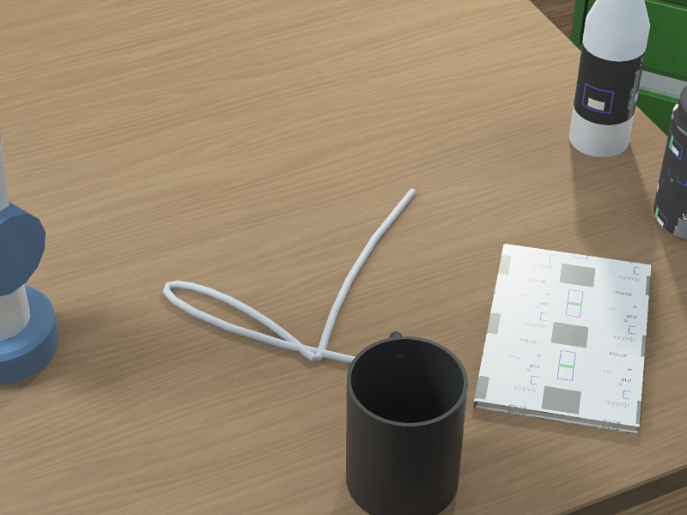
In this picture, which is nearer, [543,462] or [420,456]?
[420,456]

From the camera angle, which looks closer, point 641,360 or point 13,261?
point 13,261

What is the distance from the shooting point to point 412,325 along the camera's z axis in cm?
121.4

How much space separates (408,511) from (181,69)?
0.635 m

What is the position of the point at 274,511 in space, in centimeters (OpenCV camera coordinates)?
(-5.3, 19.4, 106.7)

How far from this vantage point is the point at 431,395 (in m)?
1.078

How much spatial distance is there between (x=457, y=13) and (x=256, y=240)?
43.8cm

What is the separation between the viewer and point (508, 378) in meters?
1.156

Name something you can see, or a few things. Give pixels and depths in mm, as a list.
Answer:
- book [566, 339]: 1190 mm

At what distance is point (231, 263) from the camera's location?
1.271 metres

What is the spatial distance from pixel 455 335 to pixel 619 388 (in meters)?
0.148

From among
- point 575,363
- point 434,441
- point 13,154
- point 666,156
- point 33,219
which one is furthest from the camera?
point 13,154

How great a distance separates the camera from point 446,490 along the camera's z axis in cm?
105.4

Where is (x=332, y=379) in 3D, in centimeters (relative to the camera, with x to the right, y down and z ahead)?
(-0.9, 10.2, 116.7)

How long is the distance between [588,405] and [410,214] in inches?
11.12

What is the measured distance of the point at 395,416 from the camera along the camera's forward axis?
1.105 metres

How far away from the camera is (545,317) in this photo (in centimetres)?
121.0

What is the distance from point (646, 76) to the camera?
2.498 m
